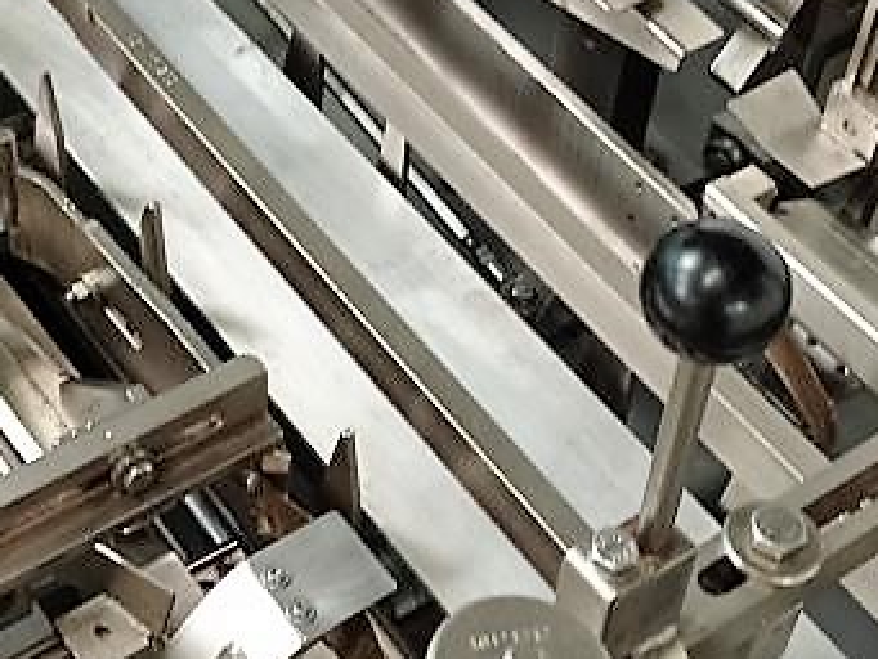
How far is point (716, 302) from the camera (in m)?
0.446
